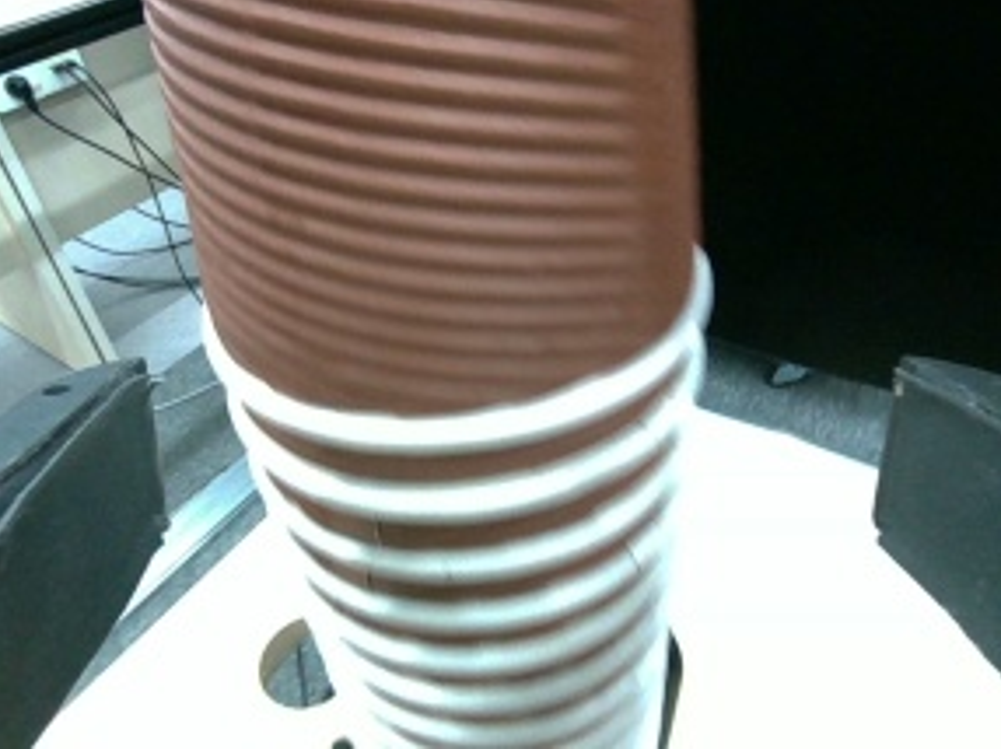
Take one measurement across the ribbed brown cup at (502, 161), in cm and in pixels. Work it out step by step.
True span ≈ 7.2 cm
Edges: (183, 161), (694, 161)
Span in the image = 694 - 183 = 511 px
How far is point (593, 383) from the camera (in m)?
0.11
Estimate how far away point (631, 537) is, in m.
0.13
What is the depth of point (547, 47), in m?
0.09
